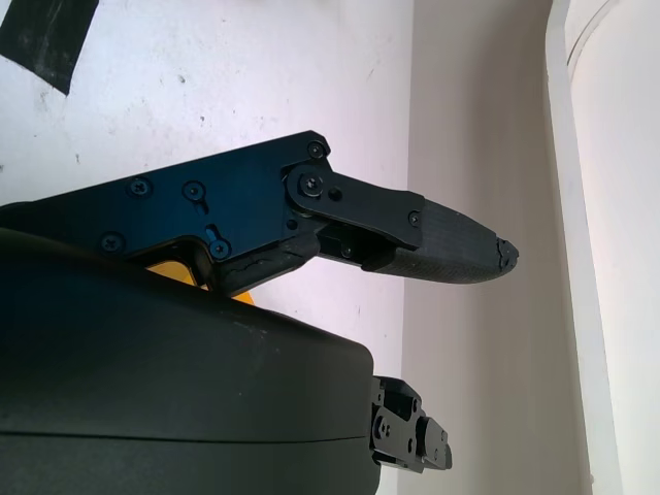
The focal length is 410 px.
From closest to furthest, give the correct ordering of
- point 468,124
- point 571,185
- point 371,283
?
point 371,283
point 571,185
point 468,124

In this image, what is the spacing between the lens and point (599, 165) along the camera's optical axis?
34.17 inches

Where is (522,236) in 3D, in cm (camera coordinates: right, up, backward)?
(39.4, 2.6, -86.6)

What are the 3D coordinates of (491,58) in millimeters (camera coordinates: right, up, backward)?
(385, 480, -1013)

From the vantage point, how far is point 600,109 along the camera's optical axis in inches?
36.09

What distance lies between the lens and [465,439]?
0.783 m

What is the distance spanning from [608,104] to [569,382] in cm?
64.5

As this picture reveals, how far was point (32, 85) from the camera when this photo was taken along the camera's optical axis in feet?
0.565

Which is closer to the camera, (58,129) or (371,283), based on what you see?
(58,129)

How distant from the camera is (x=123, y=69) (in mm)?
213

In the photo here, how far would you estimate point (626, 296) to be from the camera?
755mm

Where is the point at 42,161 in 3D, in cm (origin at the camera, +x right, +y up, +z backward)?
(-12.8, 3.8, -17.4)

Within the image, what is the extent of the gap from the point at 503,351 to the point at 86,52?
81.6 centimetres

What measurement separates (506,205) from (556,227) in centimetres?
13.4

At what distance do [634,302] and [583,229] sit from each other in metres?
0.202

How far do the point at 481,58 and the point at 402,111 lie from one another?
0.408 m

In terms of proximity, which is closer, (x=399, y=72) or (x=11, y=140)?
(x=11, y=140)

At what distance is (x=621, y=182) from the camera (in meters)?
0.838

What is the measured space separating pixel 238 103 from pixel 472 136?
0.798 metres

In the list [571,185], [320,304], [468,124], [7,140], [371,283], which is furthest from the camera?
[468,124]

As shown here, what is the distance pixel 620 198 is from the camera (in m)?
0.826

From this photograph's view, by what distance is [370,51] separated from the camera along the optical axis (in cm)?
61.6
